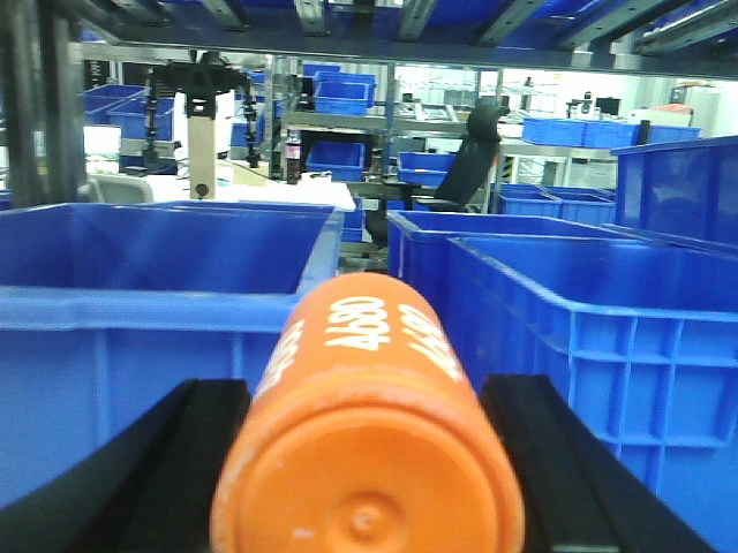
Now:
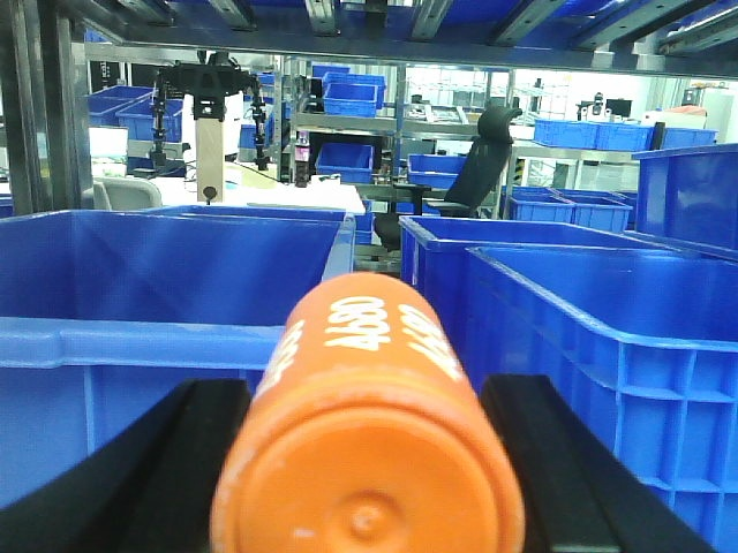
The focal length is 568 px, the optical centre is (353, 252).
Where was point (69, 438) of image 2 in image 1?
[82, 395]
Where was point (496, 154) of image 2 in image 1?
[484, 152]
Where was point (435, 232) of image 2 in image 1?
[419, 224]
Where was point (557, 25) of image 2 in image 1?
[537, 26]
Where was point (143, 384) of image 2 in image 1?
[148, 345]
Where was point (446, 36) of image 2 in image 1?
[431, 36]
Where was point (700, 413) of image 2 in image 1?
[644, 374]
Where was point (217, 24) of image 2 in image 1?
[209, 25]
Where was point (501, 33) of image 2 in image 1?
[483, 34]
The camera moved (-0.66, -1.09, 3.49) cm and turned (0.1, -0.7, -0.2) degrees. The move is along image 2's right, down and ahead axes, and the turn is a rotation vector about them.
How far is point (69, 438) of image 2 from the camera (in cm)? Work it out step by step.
Match in image 1: (82, 395)
Lens distortion: small
Without the rotation = (82, 395) rotated by (-0.1, 0.7, 0.2) degrees = (90, 394)
Parallax in y = 394 - 438 = -44 px
Pixels from centre = 394 - 252 = 142 px
Depth = (focal length * move down - pixels from centre * move ahead) / parallax = (568 * (-1.09) - 142 * 3.49) / (-44) = (-619.12 - 495.58) / (-44) = -1114.7 / (-44) = 25.3 cm
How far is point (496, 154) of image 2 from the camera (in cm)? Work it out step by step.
Match in image 1: (484, 152)
Lens distortion: small
Without the rotation = (484, 152) rotated by (-0.1, 0.7, 0.2) degrees = (492, 153)
Parallax in x = 492 - 496 = -4 px, too small to triangulate
Depth ~ 251.0 cm
